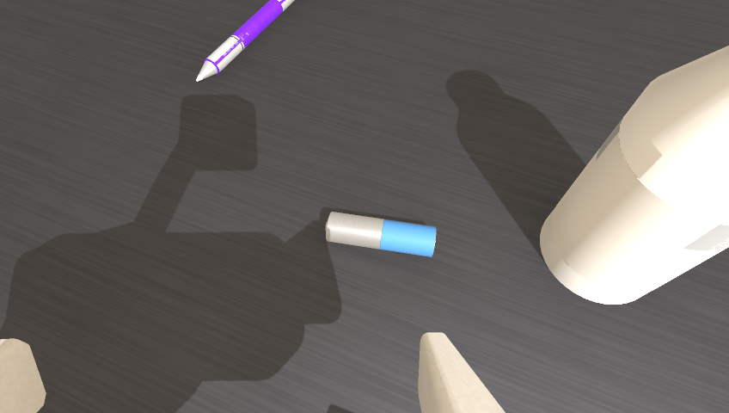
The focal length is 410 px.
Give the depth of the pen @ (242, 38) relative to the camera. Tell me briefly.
Roughly 265 millimetres.
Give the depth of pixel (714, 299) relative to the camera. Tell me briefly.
Roughly 184 millimetres.
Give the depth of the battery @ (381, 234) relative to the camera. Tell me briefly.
Roughly 187 millimetres.
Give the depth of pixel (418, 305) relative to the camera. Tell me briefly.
Roughly 184 millimetres.
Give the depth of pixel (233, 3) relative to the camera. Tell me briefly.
Roughly 299 millimetres.
